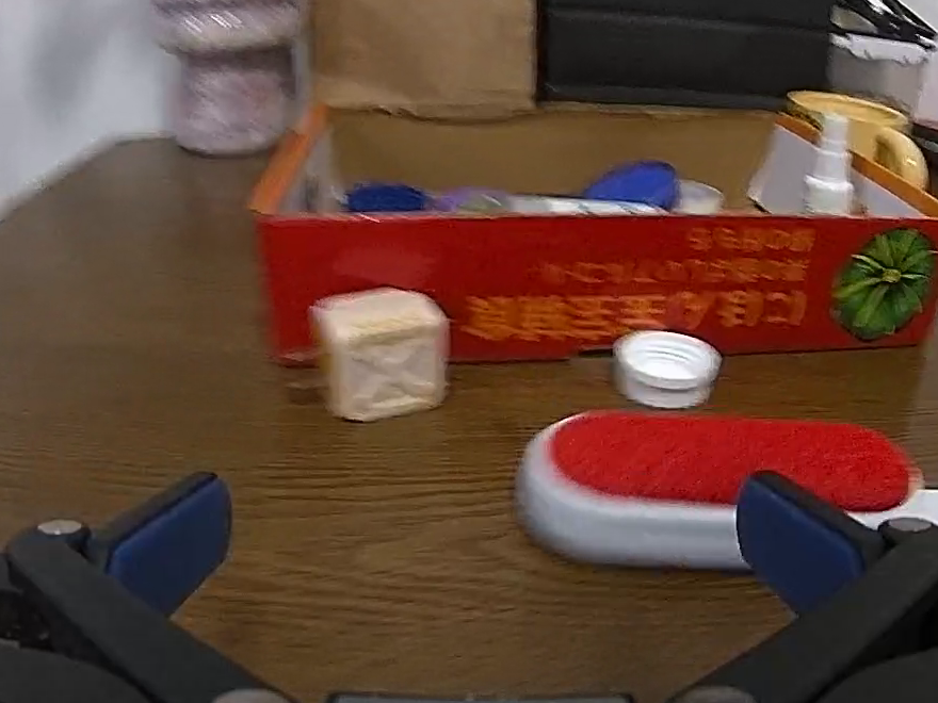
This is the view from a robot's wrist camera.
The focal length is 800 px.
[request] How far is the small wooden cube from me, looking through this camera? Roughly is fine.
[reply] 30 centimetres.
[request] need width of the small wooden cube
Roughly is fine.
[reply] 5 centimetres.
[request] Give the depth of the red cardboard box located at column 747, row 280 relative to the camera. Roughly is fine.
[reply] 34 centimetres.
